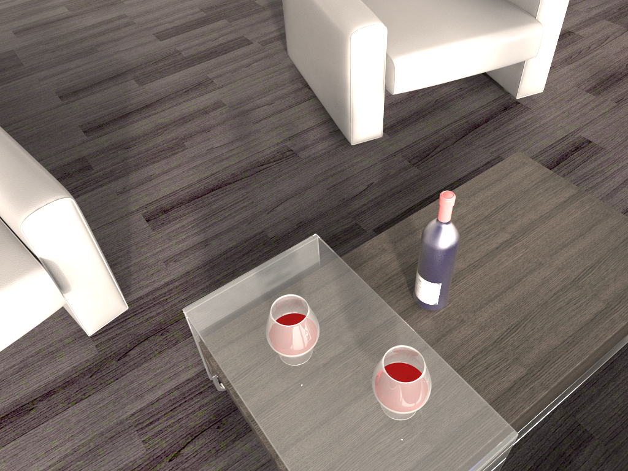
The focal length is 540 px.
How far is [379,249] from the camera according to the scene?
154 centimetres

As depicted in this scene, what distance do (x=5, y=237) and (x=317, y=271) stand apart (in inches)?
32.5

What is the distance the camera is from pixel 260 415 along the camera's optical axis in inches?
43.9

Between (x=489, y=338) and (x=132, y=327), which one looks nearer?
(x=489, y=338)

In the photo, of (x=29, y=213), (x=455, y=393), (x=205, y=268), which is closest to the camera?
(x=455, y=393)

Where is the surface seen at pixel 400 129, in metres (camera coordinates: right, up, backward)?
(0.37, 0.36, -2.34)

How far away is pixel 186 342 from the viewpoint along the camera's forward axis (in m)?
1.65

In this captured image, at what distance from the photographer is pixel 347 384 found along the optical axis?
1.15 meters

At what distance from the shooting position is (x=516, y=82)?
93.0 inches

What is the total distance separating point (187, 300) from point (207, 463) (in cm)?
53

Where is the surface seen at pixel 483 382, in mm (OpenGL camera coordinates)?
(389, -385, -1245)

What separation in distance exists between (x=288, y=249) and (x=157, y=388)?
57 cm

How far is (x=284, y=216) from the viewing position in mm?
2009

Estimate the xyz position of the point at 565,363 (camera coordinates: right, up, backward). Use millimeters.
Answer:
(587, -347, -1268)

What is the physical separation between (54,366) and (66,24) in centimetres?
236

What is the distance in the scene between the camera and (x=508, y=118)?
7.72ft

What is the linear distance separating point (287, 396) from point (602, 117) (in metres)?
1.92

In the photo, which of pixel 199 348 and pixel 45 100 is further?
pixel 45 100

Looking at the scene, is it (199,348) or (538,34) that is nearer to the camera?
(199,348)

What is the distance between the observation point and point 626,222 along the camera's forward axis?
1566 mm

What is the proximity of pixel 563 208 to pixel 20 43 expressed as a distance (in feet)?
9.79

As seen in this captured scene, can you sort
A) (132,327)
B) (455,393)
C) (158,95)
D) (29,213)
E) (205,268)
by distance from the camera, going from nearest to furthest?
(455,393) → (29,213) → (132,327) → (205,268) → (158,95)

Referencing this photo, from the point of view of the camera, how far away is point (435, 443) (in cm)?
106
